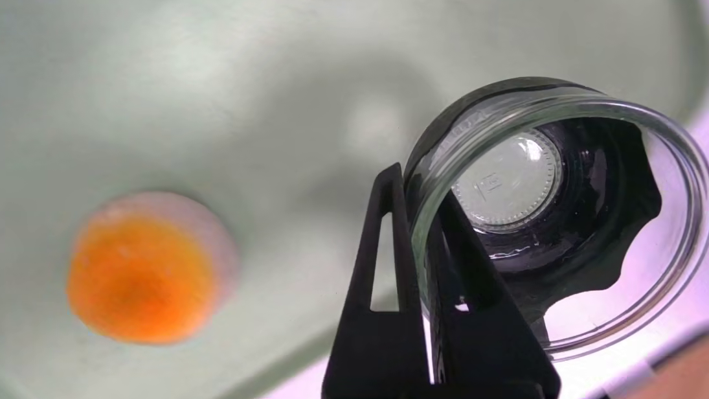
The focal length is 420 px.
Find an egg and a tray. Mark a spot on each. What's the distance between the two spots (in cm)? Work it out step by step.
Egg: at (155, 262), depth ≈ 15.8 cm
Tray: at (230, 84), depth ≈ 17.6 cm
Gap in the image plane ≈ 7.6 cm
Depth gap = 17.6 - 15.8 = 1.8 cm
Total distance = √(gap in the image plane² + depth gap²) = √(7.6² + 1.8²) = 7.8 cm
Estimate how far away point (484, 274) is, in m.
0.076
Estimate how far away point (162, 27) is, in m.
0.166
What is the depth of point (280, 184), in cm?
19.1
